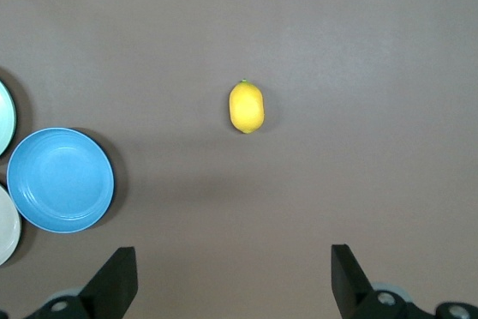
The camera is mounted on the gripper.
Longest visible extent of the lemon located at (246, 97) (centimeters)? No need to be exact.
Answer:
About 9 cm
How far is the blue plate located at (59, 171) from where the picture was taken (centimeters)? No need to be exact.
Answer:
About 62 cm
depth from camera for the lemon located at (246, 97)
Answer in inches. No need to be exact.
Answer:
About 22 in
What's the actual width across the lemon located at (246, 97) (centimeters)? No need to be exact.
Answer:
About 6 cm
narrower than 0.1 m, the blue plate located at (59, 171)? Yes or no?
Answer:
No
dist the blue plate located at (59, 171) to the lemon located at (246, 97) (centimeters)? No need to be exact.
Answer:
About 39 cm
